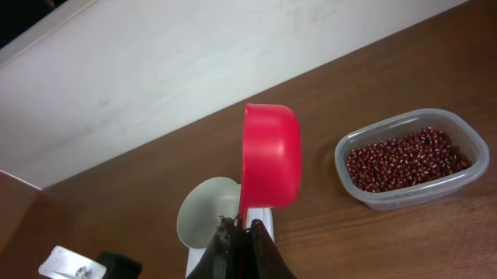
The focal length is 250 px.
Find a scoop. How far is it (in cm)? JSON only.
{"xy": [272, 153], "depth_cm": 9.1}
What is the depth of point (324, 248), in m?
0.362
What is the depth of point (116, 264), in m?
0.180
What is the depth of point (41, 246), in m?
0.695
